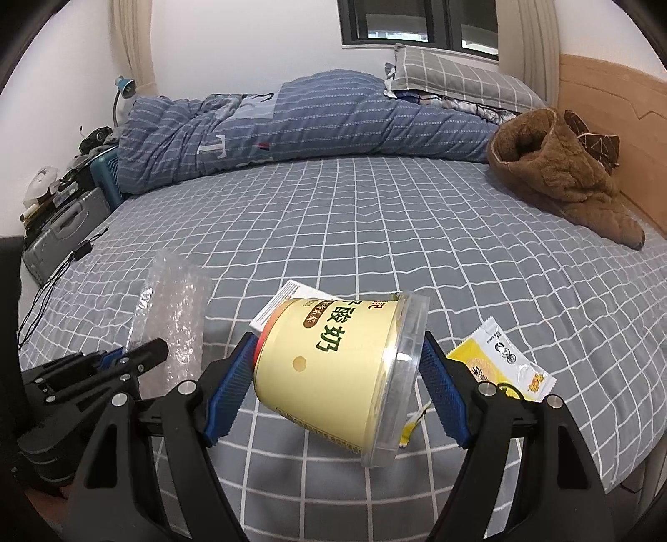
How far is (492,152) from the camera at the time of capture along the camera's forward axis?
520 mm

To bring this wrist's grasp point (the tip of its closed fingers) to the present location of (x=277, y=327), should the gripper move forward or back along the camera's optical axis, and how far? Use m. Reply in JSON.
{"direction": "back", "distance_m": 0.023}

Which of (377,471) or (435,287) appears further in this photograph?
(435,287)

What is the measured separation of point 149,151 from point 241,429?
978mm

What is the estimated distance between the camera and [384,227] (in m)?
0.426

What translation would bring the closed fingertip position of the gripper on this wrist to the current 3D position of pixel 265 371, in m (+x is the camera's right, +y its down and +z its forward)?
(-0.032, 0.005, -0.031)

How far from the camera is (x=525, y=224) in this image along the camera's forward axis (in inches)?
15.97

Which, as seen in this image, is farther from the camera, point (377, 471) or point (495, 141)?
point (495, 141)

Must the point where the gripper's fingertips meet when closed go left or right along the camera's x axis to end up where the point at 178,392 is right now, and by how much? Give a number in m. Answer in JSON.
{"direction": "left", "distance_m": 0.054}

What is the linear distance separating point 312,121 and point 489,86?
65.4 centimetres

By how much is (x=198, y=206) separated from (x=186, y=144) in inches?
14.22

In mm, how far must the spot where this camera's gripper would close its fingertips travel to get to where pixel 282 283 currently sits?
217

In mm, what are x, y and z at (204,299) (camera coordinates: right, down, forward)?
(-124, 25, 212)

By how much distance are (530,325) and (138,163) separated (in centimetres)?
116.7

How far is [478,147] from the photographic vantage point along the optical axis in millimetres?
688

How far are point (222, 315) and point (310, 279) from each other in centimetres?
12.4

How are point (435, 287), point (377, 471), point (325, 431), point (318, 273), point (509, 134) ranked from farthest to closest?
point (509, 134), point (318, 273), point (435, 287), point (377, 471), point (325, 431)

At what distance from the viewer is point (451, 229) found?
40.9 cm

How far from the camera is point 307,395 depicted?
8.8cm

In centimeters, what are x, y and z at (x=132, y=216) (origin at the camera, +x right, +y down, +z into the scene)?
(-68.9, -18.5, 63.5)

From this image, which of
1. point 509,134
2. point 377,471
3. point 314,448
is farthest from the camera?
point 509,134

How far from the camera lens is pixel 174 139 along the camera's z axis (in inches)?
28.29

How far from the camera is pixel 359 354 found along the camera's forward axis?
8.5cm

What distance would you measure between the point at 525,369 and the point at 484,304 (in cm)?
10.0

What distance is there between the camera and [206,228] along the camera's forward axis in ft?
1.603

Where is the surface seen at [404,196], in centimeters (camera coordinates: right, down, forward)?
(14.2, -16.4, 53.0)

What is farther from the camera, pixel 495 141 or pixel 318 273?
pixel 495 141
